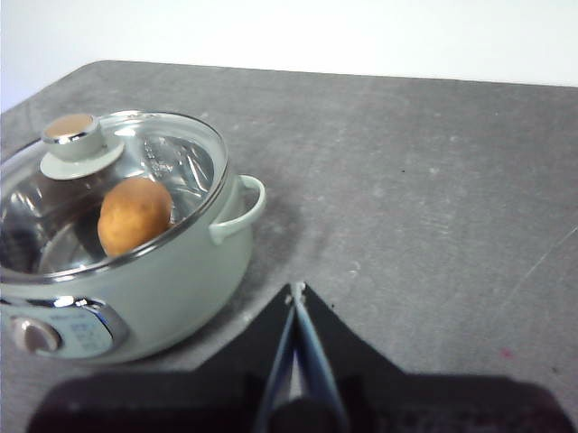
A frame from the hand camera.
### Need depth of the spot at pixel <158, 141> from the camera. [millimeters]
About 436 millimeters from the camera.

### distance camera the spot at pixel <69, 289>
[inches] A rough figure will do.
Approximately 11 inches.

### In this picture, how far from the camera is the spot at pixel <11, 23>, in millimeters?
About 990 millimeters from the camera.

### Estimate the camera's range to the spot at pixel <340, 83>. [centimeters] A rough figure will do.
That's 77 centimeters.

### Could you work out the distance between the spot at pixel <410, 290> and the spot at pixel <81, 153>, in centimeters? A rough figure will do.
About 33 centimeters apart.

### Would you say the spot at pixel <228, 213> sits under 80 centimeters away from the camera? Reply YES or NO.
YES

